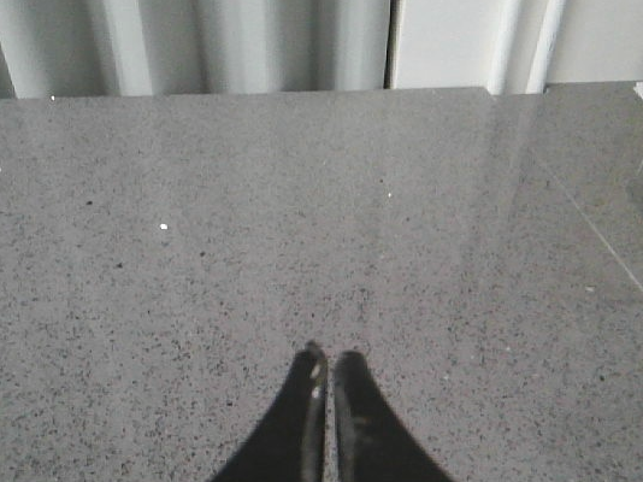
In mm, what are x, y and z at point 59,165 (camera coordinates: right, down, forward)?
(-241, -70, 550)

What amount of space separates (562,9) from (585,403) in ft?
1.552

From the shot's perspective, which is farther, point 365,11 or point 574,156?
point 365,11

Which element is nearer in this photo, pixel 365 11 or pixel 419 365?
pixel 419 365

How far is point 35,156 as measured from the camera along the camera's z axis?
56.2cm

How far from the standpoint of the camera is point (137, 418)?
1.114 feet

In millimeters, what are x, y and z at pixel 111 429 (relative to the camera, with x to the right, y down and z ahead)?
(-117, 105, 334)

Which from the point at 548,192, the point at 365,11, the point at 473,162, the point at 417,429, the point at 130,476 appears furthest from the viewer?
the point at 365,11

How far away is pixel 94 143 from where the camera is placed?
22.97 inches

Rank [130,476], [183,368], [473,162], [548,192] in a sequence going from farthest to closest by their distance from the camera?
1. [473,162]
2. [548,192]
3. [183,368]
4. [130,476]

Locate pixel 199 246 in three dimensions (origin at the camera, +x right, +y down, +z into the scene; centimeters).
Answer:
(-9.5, 0.4, 46.1)

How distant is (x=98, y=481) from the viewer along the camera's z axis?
31.0cm

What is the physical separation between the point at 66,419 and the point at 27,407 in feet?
0.087

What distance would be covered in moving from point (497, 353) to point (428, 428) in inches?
3.02

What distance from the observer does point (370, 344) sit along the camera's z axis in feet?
1.264

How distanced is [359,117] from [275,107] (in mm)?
95

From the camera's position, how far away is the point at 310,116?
640 millimetres

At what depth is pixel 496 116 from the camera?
64.8 cm

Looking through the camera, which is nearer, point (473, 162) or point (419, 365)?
point (419, 365)

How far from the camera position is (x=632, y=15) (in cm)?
67.7

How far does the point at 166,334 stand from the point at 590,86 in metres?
0.594

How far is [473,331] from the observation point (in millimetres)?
395

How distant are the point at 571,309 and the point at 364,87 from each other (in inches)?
15.37
